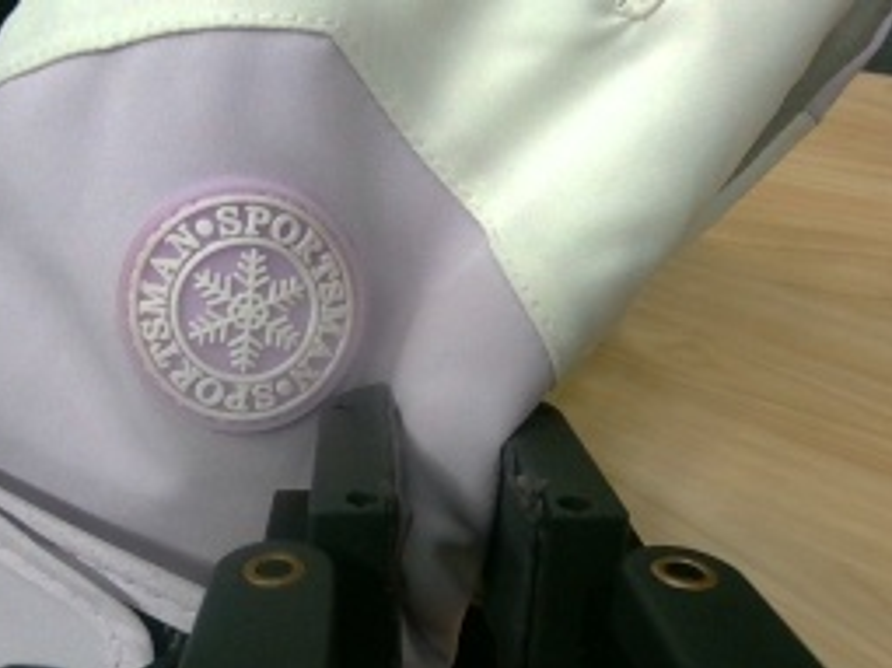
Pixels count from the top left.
* **the snowflake badge at column 239, row 316 physical width:** 0.03 meters
* **viewer distance to the snowflake badge at column 239, row 316:** 0.09 meters
